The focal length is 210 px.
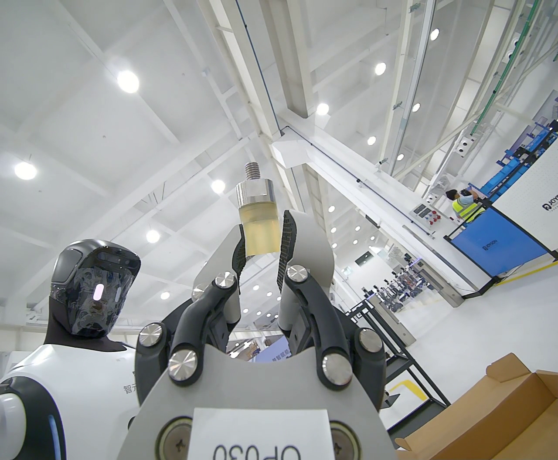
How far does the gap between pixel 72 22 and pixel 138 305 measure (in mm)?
4867

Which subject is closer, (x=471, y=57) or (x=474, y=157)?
(x=471, y=57)

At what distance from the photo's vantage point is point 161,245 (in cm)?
425.9

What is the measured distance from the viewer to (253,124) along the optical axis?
3659mm

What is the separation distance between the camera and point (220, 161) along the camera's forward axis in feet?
12.30

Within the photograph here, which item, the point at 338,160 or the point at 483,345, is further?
the point at 338,160

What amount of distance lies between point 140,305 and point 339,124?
5848 millimetres

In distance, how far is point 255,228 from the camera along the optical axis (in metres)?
0.12

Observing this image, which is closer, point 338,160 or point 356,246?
point 338,160

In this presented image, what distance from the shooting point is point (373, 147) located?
203.88 inches

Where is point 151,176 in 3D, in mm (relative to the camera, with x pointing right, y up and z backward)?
(-1794, 762, -3304)

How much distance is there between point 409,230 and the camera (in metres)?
3.67

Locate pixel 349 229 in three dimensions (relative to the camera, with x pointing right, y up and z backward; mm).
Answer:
(2404, -131, -6103)

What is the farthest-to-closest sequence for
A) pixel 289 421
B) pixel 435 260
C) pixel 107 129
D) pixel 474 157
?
pixel 474 157, pixel 435 260, pixel 107 129, pixel 289 421

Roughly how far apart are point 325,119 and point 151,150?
3173mm

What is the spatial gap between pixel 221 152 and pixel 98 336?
364.7 cm

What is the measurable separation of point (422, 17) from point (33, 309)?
8.70 m

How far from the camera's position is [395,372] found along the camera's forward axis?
1.33 metres

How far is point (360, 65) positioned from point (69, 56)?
4.30 m

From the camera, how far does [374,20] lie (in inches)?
123.59

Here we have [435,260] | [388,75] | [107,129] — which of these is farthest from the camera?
[388,75]

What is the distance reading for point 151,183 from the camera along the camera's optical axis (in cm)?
334.9

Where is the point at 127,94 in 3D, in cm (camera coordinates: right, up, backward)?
(-177.8, 167.5, -265.0)
